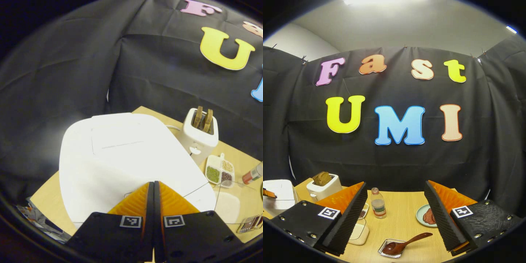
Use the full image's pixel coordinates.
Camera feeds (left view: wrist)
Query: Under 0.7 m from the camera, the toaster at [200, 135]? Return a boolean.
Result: True
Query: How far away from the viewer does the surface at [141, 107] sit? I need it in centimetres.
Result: Approximately 82.2 cm.
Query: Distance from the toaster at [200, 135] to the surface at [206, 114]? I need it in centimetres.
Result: Approximately 12.4 cm.
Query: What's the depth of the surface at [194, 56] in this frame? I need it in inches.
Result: Approximately 18.7 in.
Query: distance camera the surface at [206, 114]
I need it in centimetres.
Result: Approximately 38.4 cm.
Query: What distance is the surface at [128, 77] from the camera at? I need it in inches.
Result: Approximately 30.9 in.
